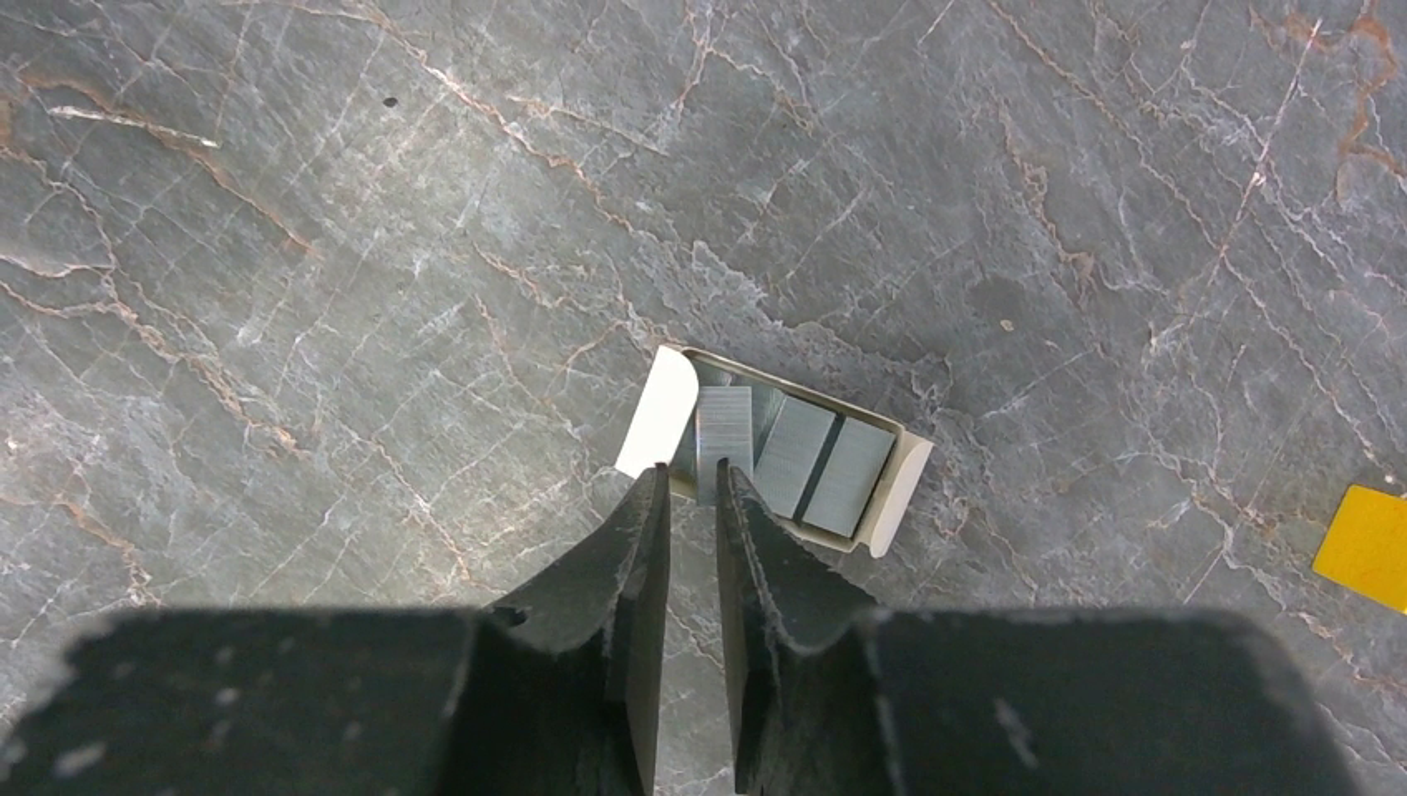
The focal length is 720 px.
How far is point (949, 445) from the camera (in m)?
0.177
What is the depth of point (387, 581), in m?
0.174
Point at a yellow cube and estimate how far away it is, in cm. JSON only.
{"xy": [1361, 559], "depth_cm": 17.8}
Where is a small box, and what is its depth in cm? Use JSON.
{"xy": [671, 385], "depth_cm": 15.1}
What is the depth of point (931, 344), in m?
0.172
